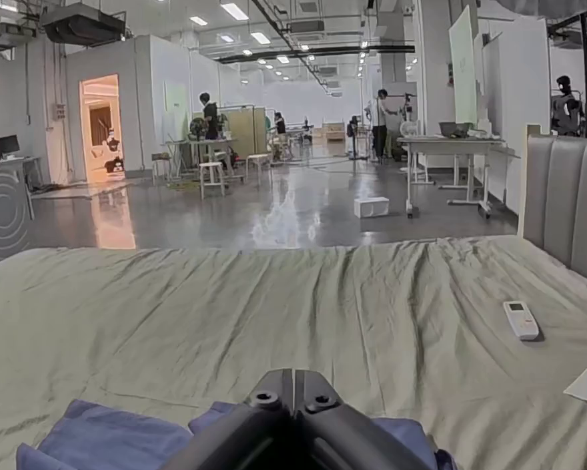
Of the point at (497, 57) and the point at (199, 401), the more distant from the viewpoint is the point at (497, 57).
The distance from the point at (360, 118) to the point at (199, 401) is 7.5 metres.
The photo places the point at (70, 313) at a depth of 0.8 metres.
